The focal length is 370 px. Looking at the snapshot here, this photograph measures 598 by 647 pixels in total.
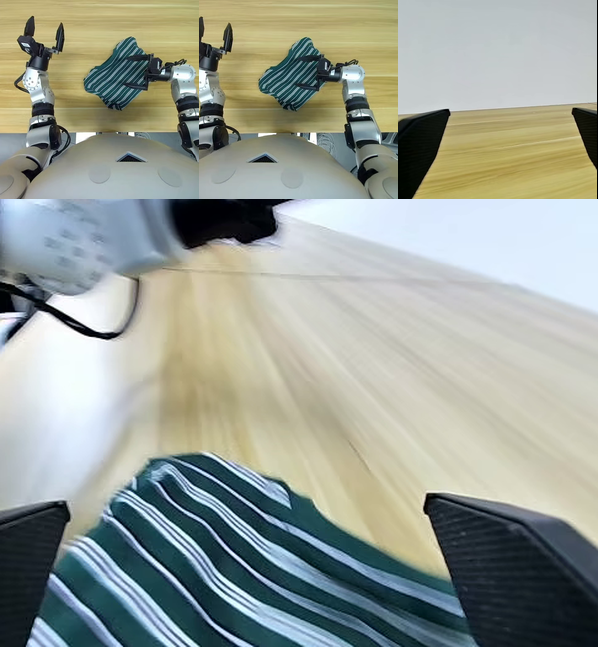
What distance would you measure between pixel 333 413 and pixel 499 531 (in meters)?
0.276

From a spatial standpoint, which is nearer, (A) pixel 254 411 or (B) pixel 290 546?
(B) pixel 290 546

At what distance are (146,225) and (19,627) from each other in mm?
264

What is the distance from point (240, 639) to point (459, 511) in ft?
0.386

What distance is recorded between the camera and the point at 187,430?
298 millimetres

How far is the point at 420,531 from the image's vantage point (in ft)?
0.758

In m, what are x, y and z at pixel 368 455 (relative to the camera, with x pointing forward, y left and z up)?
(0.298, -0.054, -0.026)

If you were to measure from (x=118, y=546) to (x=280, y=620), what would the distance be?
0.091 meters

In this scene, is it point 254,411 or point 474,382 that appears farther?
point 474,382

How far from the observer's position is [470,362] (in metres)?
0.495

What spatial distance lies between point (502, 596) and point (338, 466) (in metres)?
0.206

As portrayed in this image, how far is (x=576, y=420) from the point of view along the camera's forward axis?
39.0 cm

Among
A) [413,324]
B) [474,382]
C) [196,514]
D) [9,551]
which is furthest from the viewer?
[413,324]

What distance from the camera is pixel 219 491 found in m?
0.228

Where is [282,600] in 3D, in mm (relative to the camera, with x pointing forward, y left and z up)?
(172, 8, -85)

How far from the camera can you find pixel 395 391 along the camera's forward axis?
40.4 cm

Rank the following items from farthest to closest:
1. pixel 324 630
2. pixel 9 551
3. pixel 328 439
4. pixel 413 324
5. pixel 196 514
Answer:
pixel 413 324 → pixel 328 439 → pixel 196 514 → pixel 324 630 → pixel 9 551

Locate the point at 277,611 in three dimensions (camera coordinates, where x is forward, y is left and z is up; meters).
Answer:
(0.167, 0.010, -0.088)

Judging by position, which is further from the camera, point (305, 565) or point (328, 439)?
point (328, 439)

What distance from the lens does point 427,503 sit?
104 mm

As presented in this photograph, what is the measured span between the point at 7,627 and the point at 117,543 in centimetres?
12.6

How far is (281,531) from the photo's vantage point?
0.207 meters

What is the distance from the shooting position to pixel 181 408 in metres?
0.329
